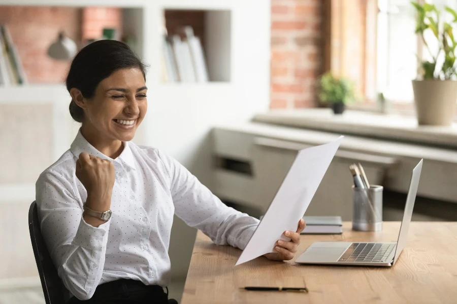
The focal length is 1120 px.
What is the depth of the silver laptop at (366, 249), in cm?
267.0
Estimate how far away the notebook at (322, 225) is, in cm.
295.5
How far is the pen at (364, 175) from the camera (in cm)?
297.4
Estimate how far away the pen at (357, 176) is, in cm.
296.8
